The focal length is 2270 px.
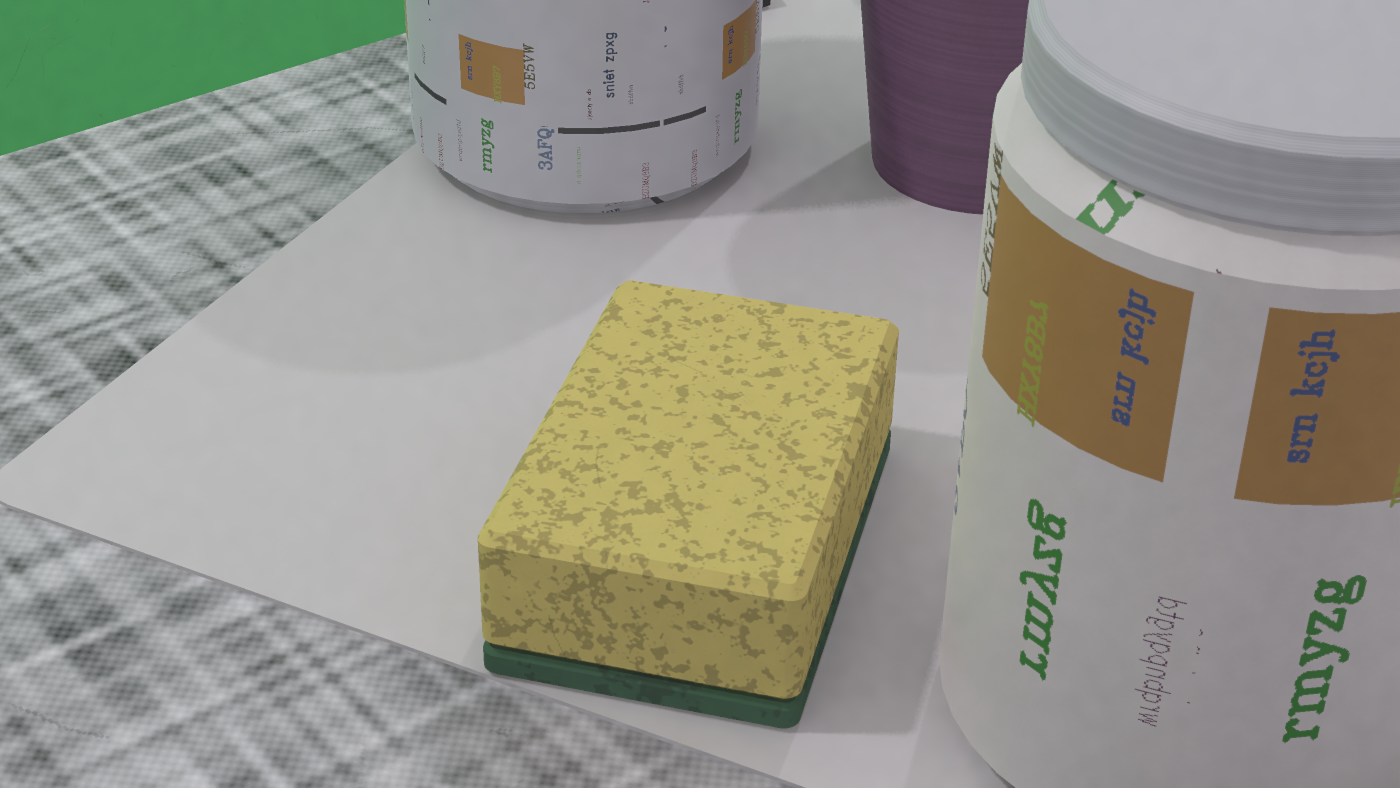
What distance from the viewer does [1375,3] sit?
1.083 feet

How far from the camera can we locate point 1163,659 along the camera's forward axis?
0.34 meters

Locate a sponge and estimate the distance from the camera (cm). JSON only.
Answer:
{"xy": [692, 504], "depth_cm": 39.6}

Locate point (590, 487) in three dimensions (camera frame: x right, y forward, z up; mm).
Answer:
(-19, 400, -16)

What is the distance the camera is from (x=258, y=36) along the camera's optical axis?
1009 mm

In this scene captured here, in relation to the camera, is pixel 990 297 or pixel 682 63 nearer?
pixel 990 297

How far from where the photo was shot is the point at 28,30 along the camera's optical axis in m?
0.94

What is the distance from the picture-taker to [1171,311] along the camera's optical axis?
0.31m

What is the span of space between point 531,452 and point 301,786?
71 millimetres

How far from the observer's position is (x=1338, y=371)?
0.31 metres

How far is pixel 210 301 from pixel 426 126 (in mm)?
72

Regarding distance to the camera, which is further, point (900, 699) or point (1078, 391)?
point (900, 699)

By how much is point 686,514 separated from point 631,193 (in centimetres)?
15.7

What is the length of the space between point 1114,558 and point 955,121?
210 millimetres

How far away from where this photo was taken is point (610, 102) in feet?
1.71

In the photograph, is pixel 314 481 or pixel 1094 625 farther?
pixel 314 481

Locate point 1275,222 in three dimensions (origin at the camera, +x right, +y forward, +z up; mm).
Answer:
(77, 302, 23)

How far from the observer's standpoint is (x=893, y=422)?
473 millimetres
